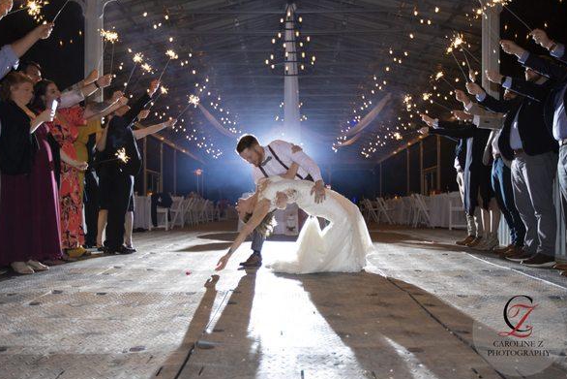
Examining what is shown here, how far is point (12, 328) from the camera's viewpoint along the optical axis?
2.15 meters

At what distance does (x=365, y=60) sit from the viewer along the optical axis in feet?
55.8

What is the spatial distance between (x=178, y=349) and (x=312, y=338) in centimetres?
46

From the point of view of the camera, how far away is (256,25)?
1574 cm

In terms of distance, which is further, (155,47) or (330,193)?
(155,47)

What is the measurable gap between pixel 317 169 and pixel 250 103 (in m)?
18.3

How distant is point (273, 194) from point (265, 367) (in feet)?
7.41

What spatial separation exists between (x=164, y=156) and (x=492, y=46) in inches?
691

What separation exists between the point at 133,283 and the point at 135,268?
0.85 meters

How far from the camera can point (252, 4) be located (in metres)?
14.2

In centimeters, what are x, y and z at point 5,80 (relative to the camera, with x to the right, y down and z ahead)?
(-200, -78, 405)

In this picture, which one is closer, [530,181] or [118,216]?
[530,181]

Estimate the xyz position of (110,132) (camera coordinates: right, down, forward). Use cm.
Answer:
(-172, -57, 563)

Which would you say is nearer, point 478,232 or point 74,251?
point 74,251

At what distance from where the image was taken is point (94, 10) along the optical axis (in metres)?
7.36

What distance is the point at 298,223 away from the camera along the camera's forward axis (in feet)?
30.2

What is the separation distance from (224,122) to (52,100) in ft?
64.8

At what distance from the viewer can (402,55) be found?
15054 mm

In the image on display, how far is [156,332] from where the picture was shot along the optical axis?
6.77ft

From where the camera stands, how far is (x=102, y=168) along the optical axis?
5.63 m

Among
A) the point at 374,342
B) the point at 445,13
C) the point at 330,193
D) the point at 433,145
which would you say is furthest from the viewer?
the point at 433,145

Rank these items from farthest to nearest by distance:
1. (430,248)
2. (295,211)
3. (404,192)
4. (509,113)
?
(404,192) → (295,211) → (430,248) → (509,113)

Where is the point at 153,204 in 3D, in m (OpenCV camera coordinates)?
(-2.98, 0.33, 12.92)
